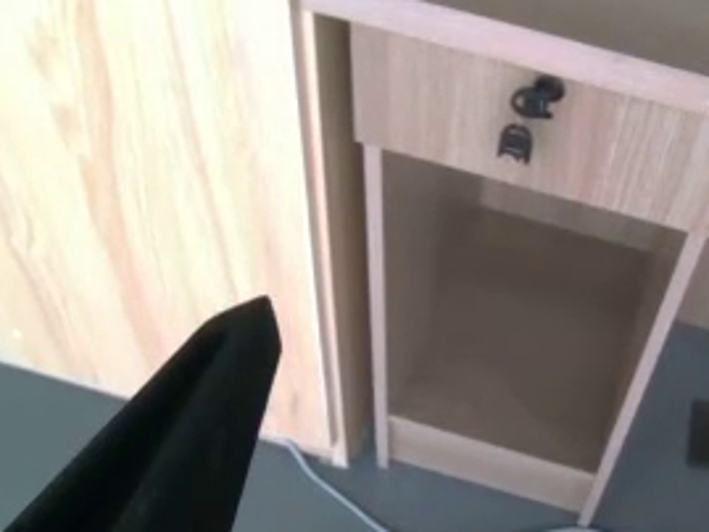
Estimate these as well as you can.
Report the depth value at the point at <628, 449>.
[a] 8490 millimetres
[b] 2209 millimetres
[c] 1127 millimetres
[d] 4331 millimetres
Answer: [c]
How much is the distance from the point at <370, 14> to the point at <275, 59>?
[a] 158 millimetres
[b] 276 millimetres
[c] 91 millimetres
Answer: [c]
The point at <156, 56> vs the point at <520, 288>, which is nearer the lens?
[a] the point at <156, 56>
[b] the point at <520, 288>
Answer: [a]
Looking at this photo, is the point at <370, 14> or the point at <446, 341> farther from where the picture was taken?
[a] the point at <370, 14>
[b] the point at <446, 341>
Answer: [b]
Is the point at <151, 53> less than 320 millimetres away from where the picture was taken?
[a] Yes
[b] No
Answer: [b]
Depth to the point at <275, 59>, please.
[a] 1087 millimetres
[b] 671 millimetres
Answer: [b]
